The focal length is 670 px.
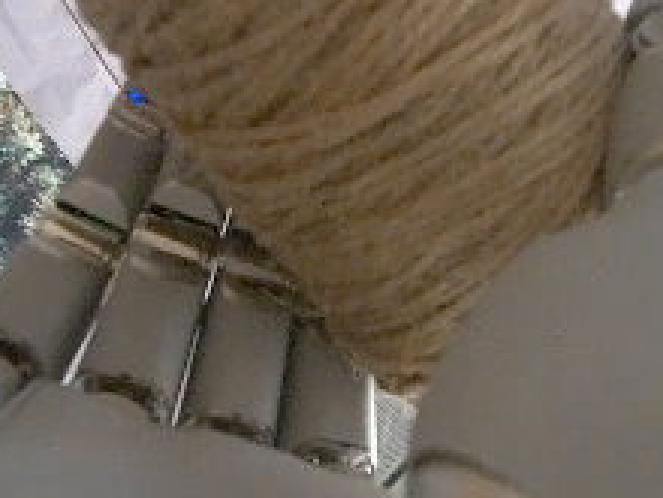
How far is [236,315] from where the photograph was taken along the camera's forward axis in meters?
0.107

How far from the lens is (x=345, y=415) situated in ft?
0.341

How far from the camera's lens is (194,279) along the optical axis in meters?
0.108

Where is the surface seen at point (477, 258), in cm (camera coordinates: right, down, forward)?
(1.9, 0.1, 8.9)

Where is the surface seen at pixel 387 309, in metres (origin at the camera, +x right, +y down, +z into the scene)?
(0.008, 0.008, 0.094)

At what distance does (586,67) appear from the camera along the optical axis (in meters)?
0.085

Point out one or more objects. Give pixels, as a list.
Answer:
- thread spool (348,4)

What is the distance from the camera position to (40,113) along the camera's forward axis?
440 mm

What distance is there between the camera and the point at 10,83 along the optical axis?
421mm

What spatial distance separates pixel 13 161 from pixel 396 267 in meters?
0.420

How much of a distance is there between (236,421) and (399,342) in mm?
26

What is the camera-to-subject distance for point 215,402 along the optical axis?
0.097 metres

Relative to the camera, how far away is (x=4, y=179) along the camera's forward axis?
1.459 ft

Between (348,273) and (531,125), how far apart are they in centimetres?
2.9
